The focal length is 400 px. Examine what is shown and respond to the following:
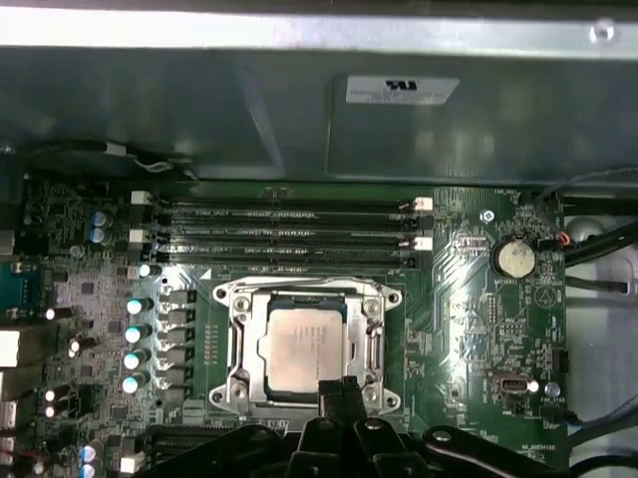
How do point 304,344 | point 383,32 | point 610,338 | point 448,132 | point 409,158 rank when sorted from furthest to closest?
point 610,338, point 304,344, point 409,158, point 448,132, point 383,32

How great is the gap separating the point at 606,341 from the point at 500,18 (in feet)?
0.755

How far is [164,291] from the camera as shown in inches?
8.53

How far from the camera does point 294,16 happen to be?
7.2 centimetres

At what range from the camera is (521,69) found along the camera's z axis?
0.318ft

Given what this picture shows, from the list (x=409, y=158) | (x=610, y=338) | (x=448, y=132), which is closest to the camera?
(x=448, y=132)

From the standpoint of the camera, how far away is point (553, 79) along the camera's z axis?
0.101 m

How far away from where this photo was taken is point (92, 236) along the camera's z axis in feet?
0.691

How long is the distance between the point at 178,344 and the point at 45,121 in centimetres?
12.3

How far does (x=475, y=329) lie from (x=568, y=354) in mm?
64

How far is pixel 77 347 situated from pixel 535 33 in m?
0.230

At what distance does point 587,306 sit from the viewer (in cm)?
23.2

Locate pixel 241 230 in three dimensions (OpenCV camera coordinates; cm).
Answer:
(-4.1, -0.7, 21.7)

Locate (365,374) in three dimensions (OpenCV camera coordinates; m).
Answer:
(0.026, 0.070, 0.209)

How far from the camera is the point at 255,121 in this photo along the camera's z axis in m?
0.141

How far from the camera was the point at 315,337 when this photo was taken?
0.207 m

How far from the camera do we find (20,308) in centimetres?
21.0

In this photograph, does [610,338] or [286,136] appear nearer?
[286,136]

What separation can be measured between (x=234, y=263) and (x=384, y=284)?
83 millimetres

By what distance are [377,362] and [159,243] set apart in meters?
0.132

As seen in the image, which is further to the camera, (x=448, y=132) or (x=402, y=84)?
(x=448, y=132)

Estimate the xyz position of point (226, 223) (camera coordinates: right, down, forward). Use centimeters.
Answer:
(-4.9, -1.1, 21.8)

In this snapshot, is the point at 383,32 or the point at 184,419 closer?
the point at 383,32
